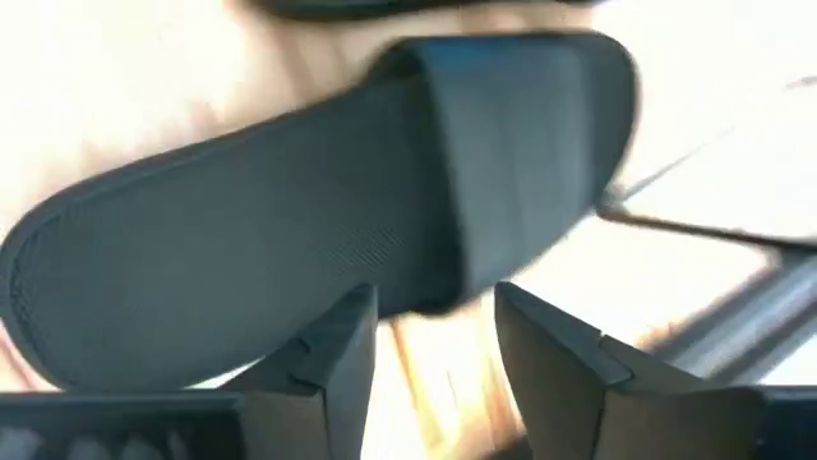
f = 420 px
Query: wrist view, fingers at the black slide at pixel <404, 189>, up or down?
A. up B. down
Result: A
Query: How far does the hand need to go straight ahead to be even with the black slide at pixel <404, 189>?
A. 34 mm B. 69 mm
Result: B
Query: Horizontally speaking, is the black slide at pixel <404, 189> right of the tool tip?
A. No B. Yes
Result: A
